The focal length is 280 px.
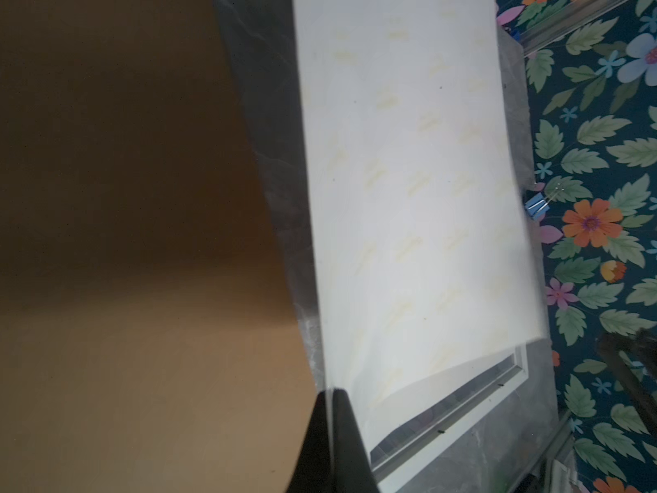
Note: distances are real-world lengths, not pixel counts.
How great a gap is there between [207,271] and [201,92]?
11.7cm

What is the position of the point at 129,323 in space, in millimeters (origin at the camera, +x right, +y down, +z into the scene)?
(-116, 42, 163)

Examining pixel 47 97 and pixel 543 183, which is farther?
pixel 543 183

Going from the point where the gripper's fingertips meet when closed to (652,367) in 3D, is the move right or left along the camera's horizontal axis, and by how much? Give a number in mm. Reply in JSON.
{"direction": "right", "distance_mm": 210}

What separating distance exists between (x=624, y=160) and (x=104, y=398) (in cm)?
76.7

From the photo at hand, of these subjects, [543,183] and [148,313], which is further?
[543,183]

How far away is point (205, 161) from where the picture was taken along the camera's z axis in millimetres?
194

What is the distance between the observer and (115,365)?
0.518 feet

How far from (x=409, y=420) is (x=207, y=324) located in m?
0.209

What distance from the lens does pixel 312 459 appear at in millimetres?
64

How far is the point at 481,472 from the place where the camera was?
357 millimetres

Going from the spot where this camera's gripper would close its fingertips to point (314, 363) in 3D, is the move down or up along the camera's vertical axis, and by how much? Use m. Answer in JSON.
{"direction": "down", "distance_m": 0.040}

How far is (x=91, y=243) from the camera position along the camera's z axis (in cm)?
15.6

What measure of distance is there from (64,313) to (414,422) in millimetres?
285

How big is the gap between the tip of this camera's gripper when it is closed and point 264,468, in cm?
15.3

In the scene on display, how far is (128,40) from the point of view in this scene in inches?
6.83

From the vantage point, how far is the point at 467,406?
1.033 feet

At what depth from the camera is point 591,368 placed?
53.2cm

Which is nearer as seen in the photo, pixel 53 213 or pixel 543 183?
pixel 53 213

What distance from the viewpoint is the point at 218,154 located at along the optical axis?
0.199 meters

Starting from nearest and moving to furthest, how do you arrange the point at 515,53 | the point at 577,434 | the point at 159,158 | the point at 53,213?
1. the point at 53,213
2. the point at 159,158
3. the point at 515,53
4. the point at 577,434

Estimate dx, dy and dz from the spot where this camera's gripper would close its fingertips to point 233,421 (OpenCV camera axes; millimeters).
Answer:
(-67, 61, 97)

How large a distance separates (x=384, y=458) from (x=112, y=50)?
236mm

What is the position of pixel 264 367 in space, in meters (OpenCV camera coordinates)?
(-0.047, 0.085, 0.205)

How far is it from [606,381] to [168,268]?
2.496ft

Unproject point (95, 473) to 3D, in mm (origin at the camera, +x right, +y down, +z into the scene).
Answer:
(-125, 114, 149)

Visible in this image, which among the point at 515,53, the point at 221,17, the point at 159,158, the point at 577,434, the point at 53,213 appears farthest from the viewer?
the point at 577,434
